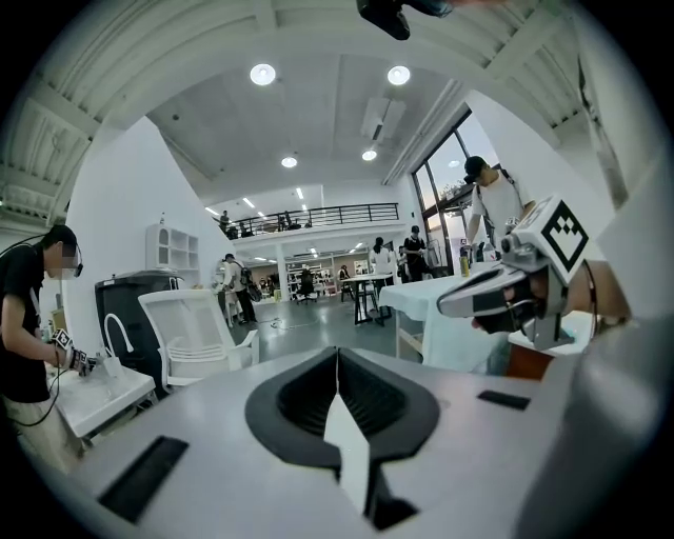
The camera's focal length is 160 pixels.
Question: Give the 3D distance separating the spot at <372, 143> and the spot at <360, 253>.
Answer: They're about 4.59 m apart.

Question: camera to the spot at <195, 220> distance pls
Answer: 2.47 m from the camera.

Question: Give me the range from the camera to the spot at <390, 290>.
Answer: 1.03 m, roughly.

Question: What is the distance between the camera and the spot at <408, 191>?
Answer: Around 5.74 m.

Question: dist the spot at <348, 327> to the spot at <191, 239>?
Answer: Close to 3.29 m.

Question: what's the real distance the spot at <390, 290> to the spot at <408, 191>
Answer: Roughly 6.32 m in a straight line.

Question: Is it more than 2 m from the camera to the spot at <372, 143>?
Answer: yes

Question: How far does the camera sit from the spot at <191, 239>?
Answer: The depth is 2.31 m.

